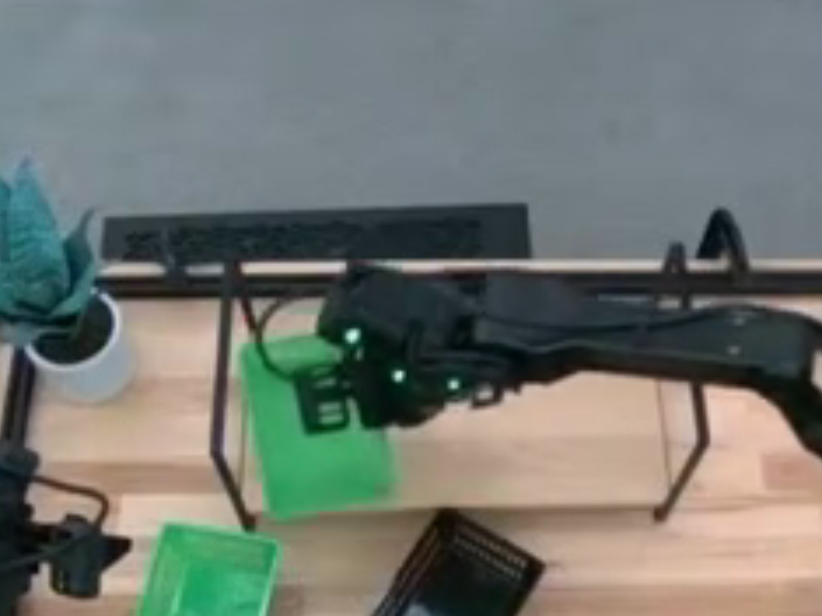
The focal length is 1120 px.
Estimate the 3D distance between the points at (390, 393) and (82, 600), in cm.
28.1
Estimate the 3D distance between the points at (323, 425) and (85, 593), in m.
0.218
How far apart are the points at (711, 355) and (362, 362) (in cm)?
32.0
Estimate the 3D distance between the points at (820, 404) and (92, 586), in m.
0.519
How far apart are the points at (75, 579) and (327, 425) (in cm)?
22.1
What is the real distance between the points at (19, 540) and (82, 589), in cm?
7.1
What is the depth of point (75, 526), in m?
0.808
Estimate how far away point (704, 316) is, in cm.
73.7
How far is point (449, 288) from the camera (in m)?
0.796
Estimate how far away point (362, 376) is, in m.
0.911
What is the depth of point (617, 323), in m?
0.749
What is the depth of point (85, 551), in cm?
80.0
